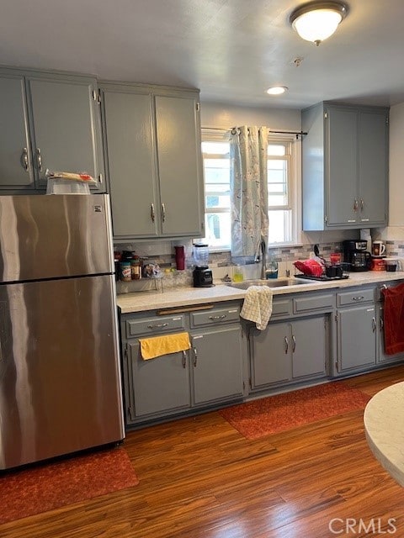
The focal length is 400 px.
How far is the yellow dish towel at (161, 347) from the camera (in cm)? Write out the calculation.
Edge pixels: (140, 350), (190, 342)
Real size ≈ 35.2 cm
Size in the image = √((190 - 140)² + (350 - 342)²) = 51 px
Depth = focal length × real size / size in the image = 400 × 35.2 / 51 = 276.1 cm
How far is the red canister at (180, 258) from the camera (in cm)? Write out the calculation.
Edge pixels: (179, 245), (180, 270)
Real size ≈ 20.8 cm
Size in the image = √((180 - 179)² + (270 - 245)²) = 25 px
Depth = focal length × real size / size in the image = 400 × 20.8 / 25 = 332.8 cm
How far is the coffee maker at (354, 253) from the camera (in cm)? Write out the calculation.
Edge pixels: (356, 239), (356, 271)
Real size ≈ 32.3 cm
Size in the image = 271 - 239 = 32 px
Depth = focal length × real size / size in the image = 400 × 32.3 / 32 = 403.7 cm
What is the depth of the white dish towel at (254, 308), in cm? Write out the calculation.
Edge pixels: (259, 286), (259, 330)
Real size ≈ 33.4 cm
Size in the image = 330 - 286 = 44 px
Depth = focal length × real size / size in the image = 400 × 33.4 / 44 = 303.6 cm
